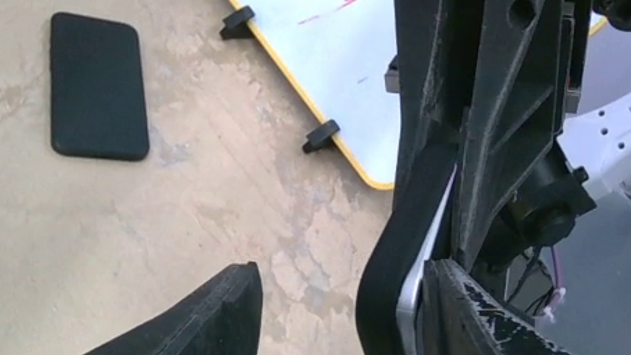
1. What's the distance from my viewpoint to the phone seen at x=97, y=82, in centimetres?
Roughly 49 centimetres.
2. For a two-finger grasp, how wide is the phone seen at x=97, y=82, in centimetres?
Roughly 7 centimetres.
